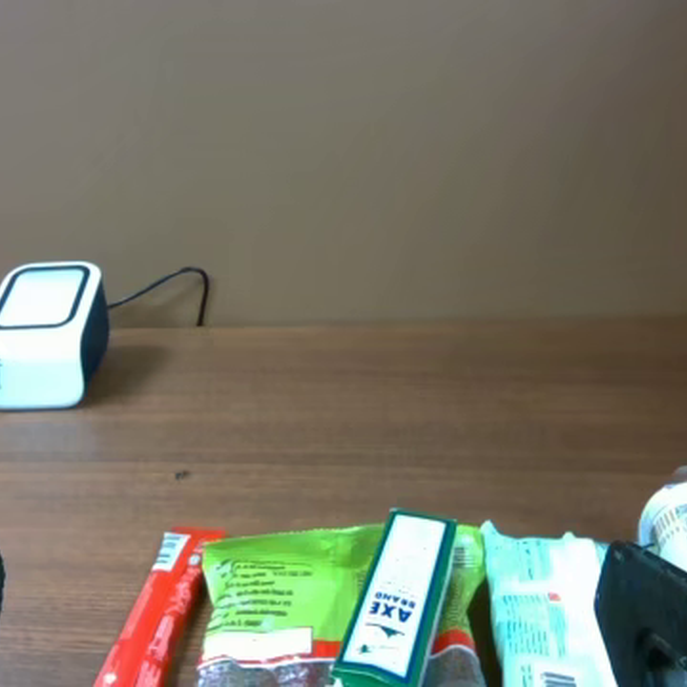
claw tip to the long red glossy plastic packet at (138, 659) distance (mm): 228
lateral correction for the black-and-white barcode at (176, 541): left
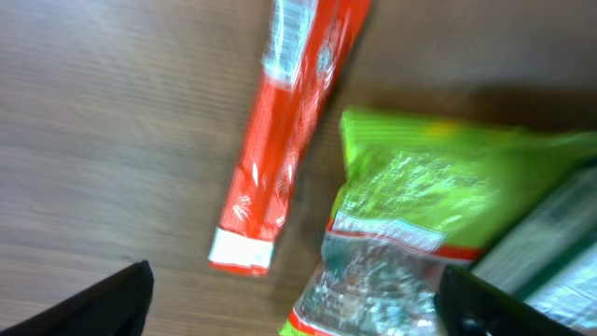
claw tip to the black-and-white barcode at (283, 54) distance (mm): 81
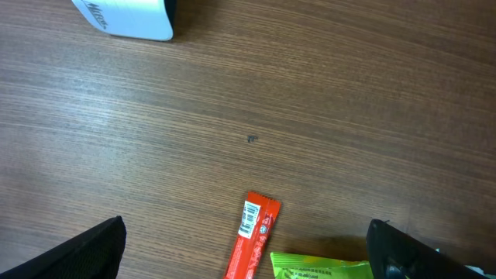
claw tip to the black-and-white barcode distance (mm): 158
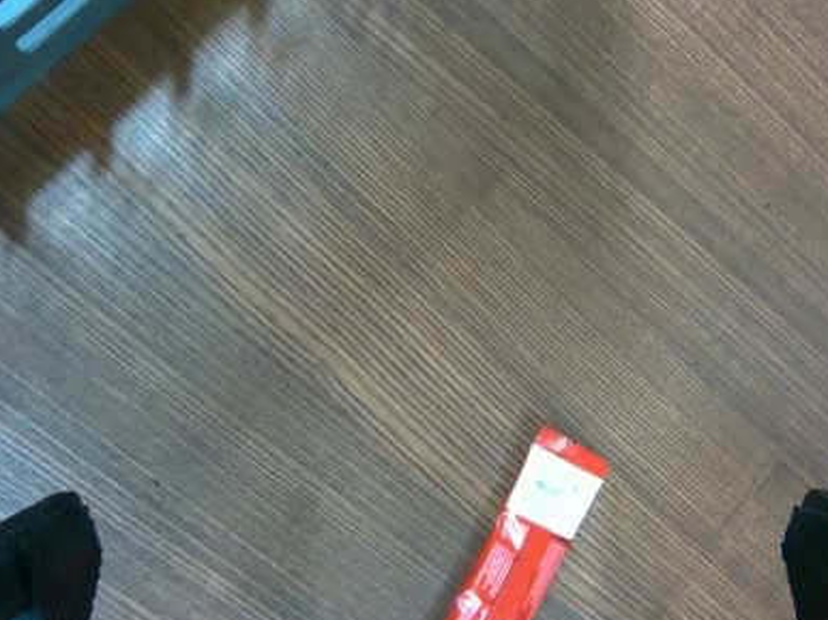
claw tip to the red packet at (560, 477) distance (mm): 173
